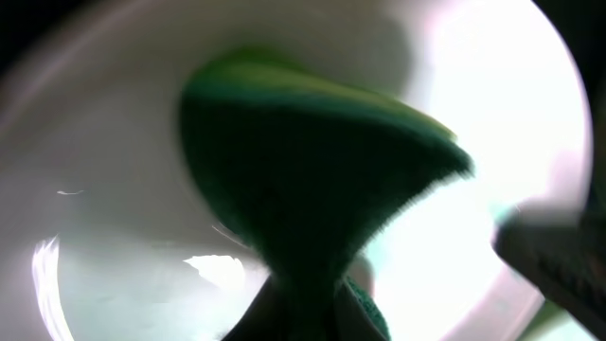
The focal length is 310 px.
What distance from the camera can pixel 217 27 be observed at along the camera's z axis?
76 mm

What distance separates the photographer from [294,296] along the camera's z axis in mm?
77

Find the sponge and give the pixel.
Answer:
(303, 180)

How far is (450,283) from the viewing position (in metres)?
0.14

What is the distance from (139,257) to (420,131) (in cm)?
9.9

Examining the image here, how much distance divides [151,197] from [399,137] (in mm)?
80

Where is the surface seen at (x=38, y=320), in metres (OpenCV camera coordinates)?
(-0.078, 0.044, 0.090)

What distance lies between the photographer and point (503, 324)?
0.481 feet

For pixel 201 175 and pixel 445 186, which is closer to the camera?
pixel 201 175

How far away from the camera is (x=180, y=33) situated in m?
0.07

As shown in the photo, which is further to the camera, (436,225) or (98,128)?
(436,225)

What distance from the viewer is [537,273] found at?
0.12 m

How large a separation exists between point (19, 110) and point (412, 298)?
14.6cm

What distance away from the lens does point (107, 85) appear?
0.07 m

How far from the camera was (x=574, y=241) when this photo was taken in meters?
0.11

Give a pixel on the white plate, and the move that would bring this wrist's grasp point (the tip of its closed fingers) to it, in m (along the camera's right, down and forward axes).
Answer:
(115, 238), offset (-0.055, -0.014, -0.005)

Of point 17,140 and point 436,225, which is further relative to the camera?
point 436,225

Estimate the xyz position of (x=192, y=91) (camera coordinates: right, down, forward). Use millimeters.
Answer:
(-29, -21, 80)

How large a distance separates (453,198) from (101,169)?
0.12 metres
